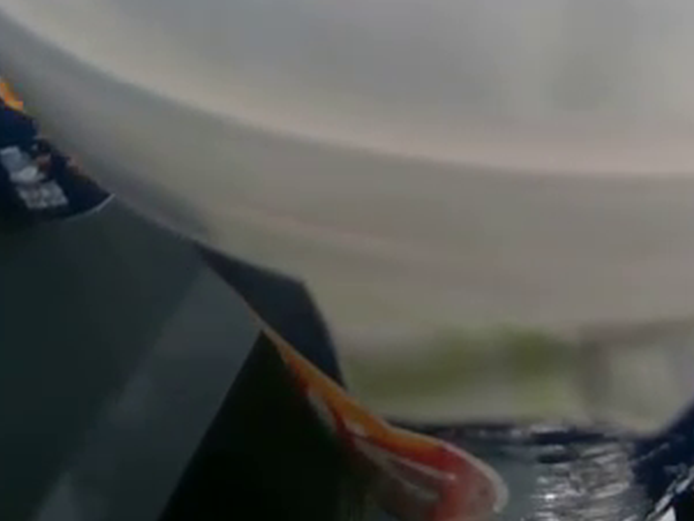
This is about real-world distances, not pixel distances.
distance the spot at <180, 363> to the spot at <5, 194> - 10.2cm.
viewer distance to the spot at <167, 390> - 30.4cm.
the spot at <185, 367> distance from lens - 30.9cm.
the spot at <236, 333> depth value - 31.6cm.
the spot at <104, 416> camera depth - 29.9cm.
